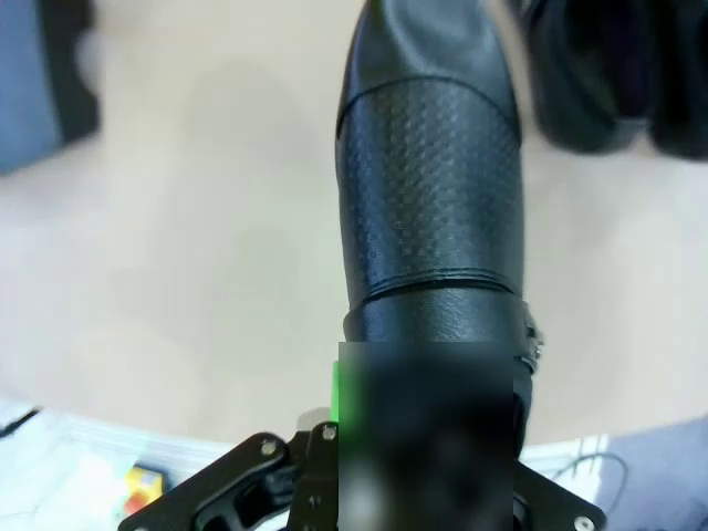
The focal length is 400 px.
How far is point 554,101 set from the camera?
228 millimetres

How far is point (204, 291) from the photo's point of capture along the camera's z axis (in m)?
0.360

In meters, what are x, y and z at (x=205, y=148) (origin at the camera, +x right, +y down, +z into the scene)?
(-0.130, -0.109, 0.323)

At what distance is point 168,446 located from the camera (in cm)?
61.0

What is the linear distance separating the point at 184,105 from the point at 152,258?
14.9cm

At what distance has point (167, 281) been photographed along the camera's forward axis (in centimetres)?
36.3

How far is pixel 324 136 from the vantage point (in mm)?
308

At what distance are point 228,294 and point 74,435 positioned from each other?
0.651m

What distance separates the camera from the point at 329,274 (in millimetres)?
339

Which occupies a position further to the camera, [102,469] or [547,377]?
[102,469]

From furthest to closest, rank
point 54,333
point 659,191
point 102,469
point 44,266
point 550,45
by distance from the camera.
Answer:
1. point 102,469
2. point 54,333
3. point 44,266
4. point 659,191
5. point 550,45

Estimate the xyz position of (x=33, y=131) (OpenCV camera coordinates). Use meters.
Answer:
(-0.297, -0.133, 0.268)

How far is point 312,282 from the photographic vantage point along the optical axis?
34.3 cm

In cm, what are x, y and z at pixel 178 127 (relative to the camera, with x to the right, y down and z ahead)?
(-15.7, -13.1, 32.0)

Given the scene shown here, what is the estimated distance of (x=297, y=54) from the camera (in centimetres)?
29.1

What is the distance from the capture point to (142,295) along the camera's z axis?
37.3cm

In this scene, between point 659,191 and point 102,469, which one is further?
point 102,469

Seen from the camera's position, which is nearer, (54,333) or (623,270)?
(623,270)

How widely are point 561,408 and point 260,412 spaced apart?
0.304 meters

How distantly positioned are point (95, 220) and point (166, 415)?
0.233m

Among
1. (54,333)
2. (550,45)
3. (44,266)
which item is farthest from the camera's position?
(54,333)

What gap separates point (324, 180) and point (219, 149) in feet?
0.319

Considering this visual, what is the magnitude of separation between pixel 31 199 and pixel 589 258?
0.598m
